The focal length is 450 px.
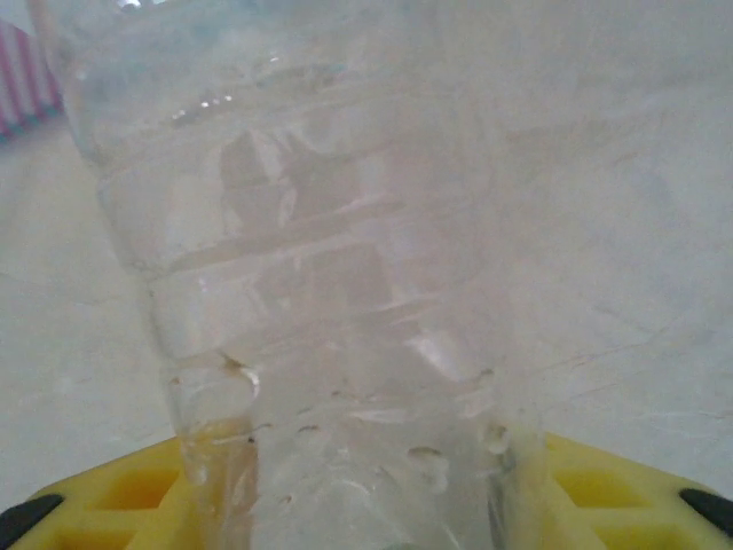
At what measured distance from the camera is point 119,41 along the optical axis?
214 millimetres

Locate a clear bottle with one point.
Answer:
(321, 287)

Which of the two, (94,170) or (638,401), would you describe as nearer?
(638,401)

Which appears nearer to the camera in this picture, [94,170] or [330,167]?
[330,167]

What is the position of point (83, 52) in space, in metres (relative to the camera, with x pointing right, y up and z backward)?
(-0.135, 0.109, -0.216)

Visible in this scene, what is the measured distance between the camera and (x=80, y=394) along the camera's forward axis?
0.704ft

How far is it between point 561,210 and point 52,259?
235 millimetres

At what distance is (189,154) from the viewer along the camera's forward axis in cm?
20.5

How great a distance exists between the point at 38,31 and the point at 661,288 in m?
0.290

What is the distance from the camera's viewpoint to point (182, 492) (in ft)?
0.214

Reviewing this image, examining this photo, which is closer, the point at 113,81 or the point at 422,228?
the point at 422,228

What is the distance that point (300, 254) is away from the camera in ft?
0.629

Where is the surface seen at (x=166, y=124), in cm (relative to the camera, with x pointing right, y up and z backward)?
(-9.1, 7.1, -20.9)

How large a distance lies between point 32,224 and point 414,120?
0.641ft

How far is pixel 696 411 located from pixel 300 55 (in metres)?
0.205

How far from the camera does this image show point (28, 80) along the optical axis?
22.1 centimetres

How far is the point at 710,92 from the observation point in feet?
0.515

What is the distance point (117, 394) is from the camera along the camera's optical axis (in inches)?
8.25
